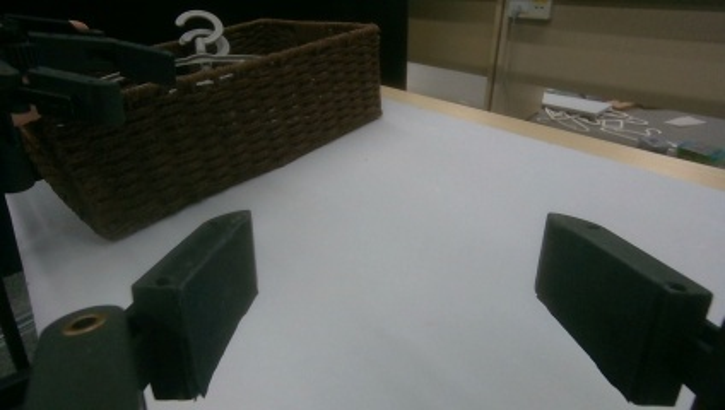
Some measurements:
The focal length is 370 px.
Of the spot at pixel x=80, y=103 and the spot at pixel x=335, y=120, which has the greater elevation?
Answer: spot at pixel x=80, y=103
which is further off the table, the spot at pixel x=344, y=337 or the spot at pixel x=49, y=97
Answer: spot at pixel x=49, y=97
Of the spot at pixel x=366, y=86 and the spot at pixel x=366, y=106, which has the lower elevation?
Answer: spot at pixel x=366, y=106
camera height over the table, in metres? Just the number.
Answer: 0.204
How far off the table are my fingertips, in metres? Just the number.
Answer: 0.135
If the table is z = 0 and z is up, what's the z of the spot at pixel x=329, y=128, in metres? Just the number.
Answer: 0.018
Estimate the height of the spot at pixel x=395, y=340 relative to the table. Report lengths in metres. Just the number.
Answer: 0.000
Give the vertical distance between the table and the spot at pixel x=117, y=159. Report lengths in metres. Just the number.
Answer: 0.071
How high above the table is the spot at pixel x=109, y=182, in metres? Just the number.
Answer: 0.055
